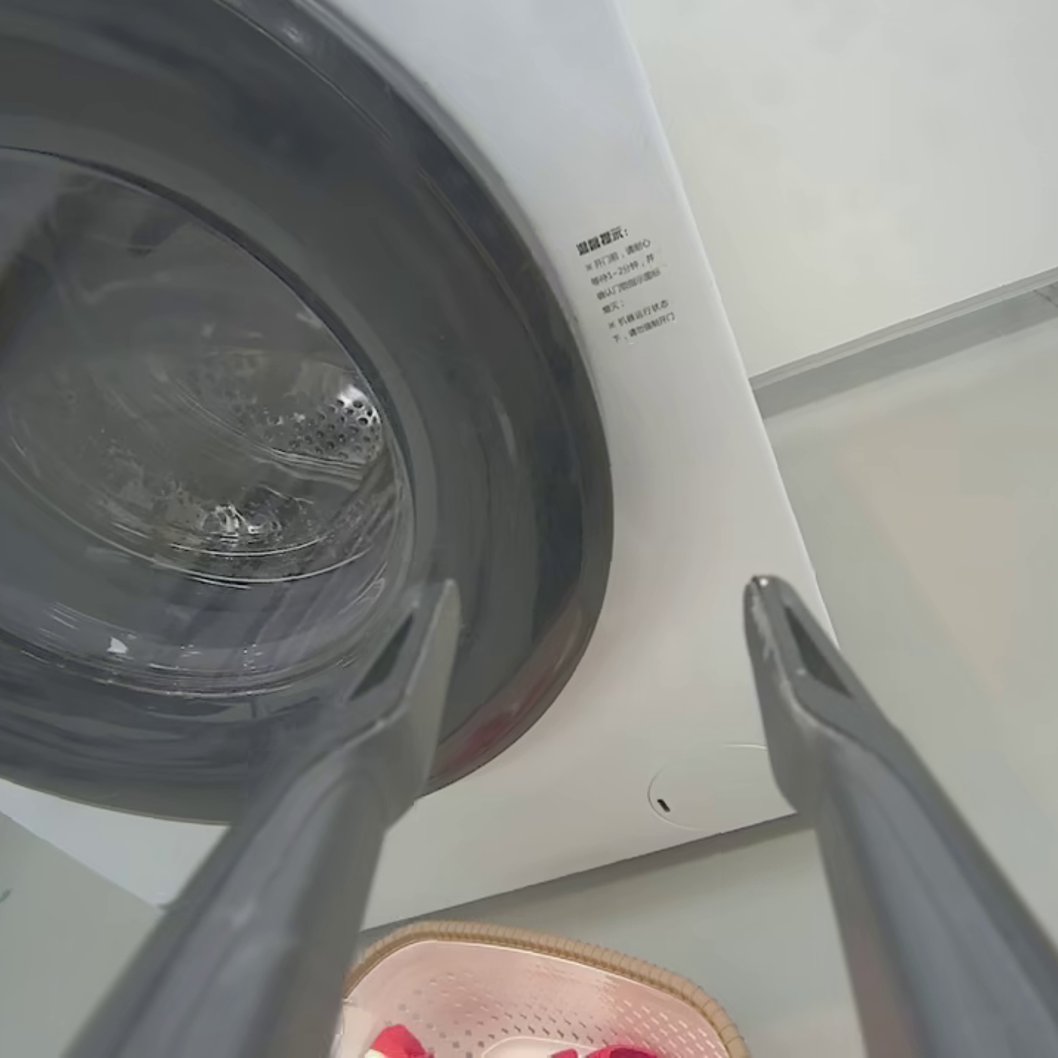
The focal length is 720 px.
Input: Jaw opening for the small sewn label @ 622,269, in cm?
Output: 3.2 centimetres
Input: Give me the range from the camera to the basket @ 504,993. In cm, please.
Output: 48.0 centimetres
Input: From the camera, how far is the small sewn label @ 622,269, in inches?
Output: 12.2 inches
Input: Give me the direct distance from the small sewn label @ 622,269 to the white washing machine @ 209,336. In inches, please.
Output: 8.3 inches
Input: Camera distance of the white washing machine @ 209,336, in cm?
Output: 35.5 centimetres
